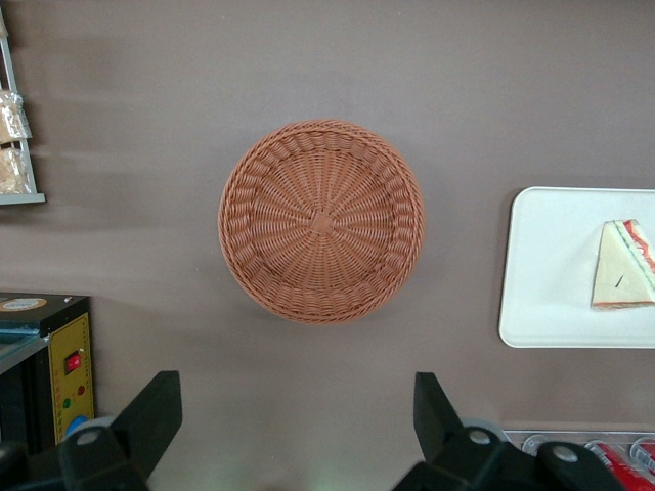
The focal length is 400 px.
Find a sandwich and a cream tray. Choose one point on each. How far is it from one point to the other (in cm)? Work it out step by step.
Sandwich: at (624, 269), depth ≈ 59.4 cm
Cream tray: at (549, 277), depth ≈ 64.4 cm
Gap across the image ≈ 8.8 cm
Depth gap = 64.4 - 59.4 = 5.0 cm
Straight-line distance = √(gap across the image² + depth gap²) = √(8.8² + 5.0²) = 10.1 cm
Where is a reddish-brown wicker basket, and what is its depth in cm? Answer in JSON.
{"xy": [320, 219], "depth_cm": 60.2}
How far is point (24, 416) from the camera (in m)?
0.509
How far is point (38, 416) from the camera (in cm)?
51.7
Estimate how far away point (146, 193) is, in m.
0.601
